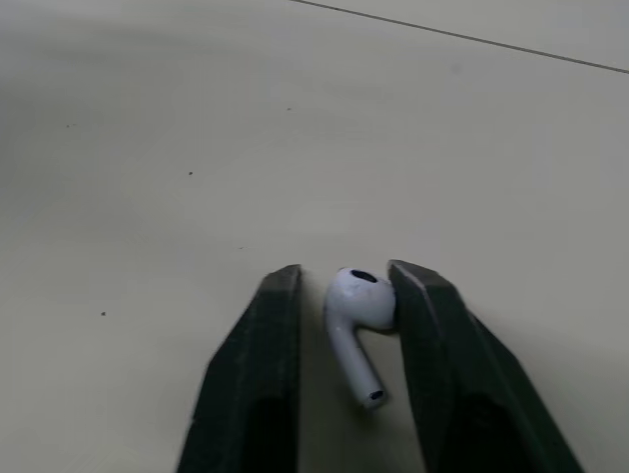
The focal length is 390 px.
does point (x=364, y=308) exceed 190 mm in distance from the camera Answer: No
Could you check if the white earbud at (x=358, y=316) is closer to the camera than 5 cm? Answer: No
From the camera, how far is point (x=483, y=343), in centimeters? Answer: 6.5 cm
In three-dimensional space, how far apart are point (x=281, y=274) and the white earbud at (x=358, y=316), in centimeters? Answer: 2.1 cm
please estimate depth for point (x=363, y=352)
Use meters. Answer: 0.087 m
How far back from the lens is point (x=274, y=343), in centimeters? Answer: 6.6 cm
